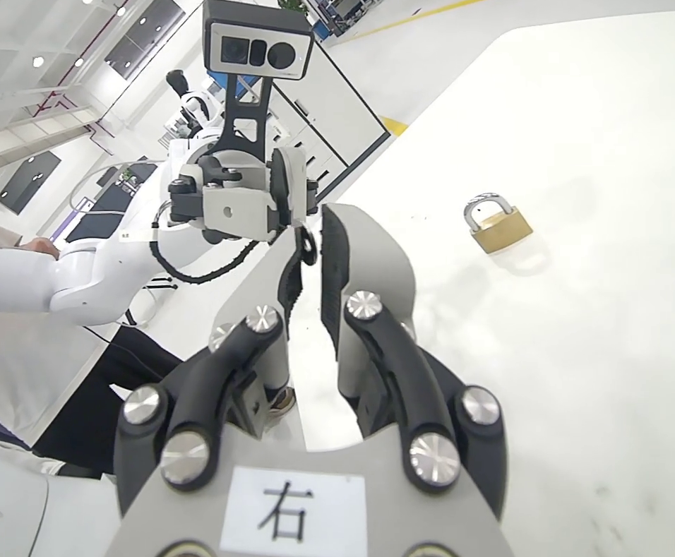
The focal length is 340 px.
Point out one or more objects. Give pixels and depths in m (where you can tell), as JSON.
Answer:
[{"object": "brass padlock", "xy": [498, 224], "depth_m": 0.308}, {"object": "small dark key", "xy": [303, 243]}]

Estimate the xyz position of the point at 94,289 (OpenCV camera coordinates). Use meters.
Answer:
(-0.351, 0.020, 0.457)

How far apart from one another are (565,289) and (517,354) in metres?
0.061

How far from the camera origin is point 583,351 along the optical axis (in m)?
0.239

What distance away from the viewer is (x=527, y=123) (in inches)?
15.09

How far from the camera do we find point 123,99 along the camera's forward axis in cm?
566.5

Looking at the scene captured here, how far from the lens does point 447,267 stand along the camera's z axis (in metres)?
0.359

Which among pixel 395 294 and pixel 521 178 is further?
pixel 521 178

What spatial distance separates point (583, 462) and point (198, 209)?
0.970ft

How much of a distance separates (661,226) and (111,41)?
25.958ft

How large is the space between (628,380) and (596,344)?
1.13 inches

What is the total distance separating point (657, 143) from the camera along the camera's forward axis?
266 millimetres

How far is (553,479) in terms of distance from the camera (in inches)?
8.47

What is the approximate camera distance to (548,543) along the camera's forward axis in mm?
200

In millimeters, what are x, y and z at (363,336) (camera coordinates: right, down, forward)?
(8, 16, 100)

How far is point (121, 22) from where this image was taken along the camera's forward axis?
501.1 cm

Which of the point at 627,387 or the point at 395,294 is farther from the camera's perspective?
the point at 627,387

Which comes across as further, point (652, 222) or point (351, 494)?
point (652, 222)
